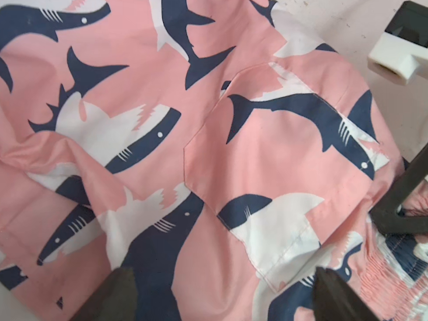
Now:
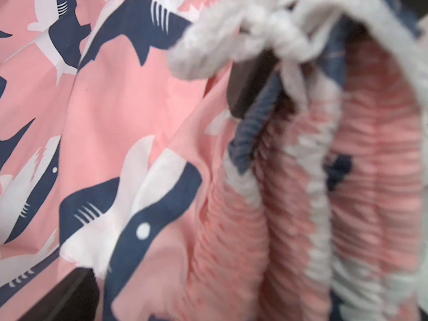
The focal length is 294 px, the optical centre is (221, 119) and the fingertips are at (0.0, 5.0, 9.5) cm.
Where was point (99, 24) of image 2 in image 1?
[277, 84]
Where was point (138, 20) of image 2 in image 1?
[328, 123]
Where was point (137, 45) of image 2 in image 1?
[324, 138]
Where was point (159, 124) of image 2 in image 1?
[329, 196]
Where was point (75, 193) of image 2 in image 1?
[244, 195]
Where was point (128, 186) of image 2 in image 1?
[280, 210]
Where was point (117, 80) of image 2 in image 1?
[296, 144]
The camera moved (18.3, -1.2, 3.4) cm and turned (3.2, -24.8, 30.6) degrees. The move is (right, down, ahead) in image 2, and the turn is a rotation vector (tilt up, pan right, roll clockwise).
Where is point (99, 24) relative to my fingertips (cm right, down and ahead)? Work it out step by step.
Same point in image 1: (277, 84)
Lens distortion: small
Corrected for the turn = (277, 84) rotated by (-3.2, 24.8, -30.6) degrees = (394, 30)
Disparity in x = 394 - 99 = 295 px
Pixels from centre = 394 - 221 = 173 px
Depth = (focal length * move right - pixels from centre * move ahead) / disparity = (294 * 18.3 - 173 * 3.4) / 295 = (5380.2 - 588.2) / 295 = 4792 / 295 = 16.2 cm
Right of the camera ~ -6.7 cm
Down from the camera ~ -4.9 cm
Offset = (right, down, depth) - fingertips = (-6.7, -4.9, 16.2) - (0.0, 5.0, 9.5) = (-6.7, -9.9, 6.7) cm
Between the fingers? no
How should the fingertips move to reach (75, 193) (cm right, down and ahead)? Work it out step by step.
Same point in image 1: (244, 195)
Lens distortion: small
Corrected for the turn = (244, 195) rotated by (-3.2, 24.8, -30.6) degrees = (431, 162)
Disparity in x = 431 - 75 = 356 px
Pixels from centre = 431 - 221 = 210 px
Depth = (focal length * move right - pixels from centre * move ahead) / disparity = (294 * 18.3 - 210 * 3.4) / 356 = (5380.2 - 714) / 356 = 4666.2 / 356 = 13.1 cm
Right of the camera ~ -6.5 cm
Down from the camera ~ 3.1 cm
Offset = (right, down, depth) - fingertips = (-6.5, 3.1, 13.1) - (0.0, 5.0, 9.5) = (-6.5, -1.9, 3.6) cm
Between the fingers? no
